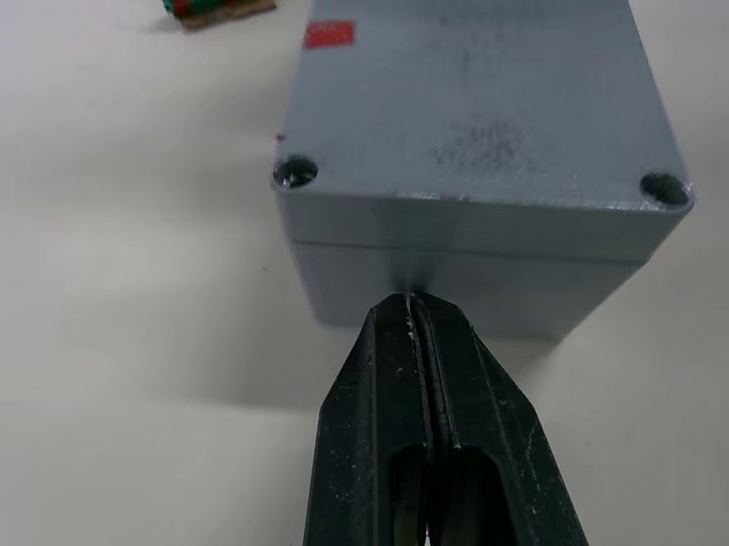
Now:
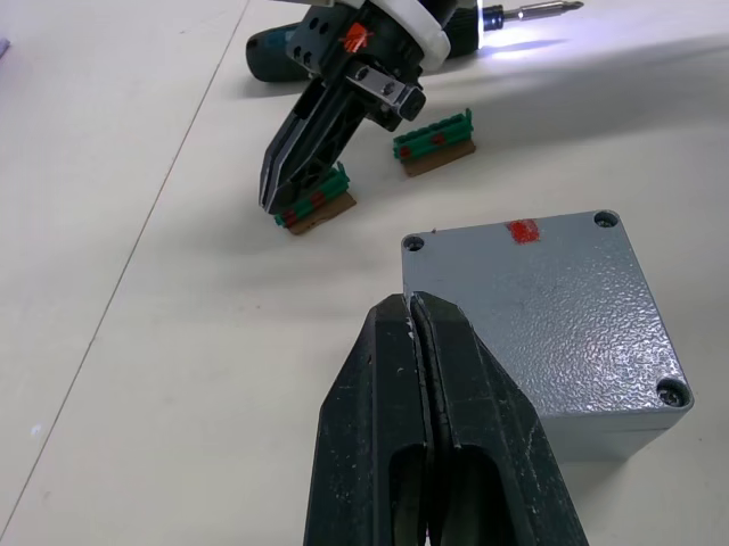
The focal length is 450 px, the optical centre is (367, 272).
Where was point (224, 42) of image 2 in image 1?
out of view
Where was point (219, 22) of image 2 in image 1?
out of view
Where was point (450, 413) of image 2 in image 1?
on the gripper
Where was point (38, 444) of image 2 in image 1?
out of view
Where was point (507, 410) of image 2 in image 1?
on the gripper
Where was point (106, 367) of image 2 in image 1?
out of view
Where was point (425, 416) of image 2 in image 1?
on the gripper
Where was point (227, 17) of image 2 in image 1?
out of view
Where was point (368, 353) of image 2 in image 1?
on the gripper
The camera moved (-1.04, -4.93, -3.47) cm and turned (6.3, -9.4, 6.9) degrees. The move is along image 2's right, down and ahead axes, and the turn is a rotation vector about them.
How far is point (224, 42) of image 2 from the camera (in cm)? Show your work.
Same point in image 1: out of view, so can't triangulate
Depth ≈ 40.4 cm
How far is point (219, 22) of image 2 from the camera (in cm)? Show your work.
Same point in image 1: out of view, so can't triangulate
Depth ≈ 42.6 cm
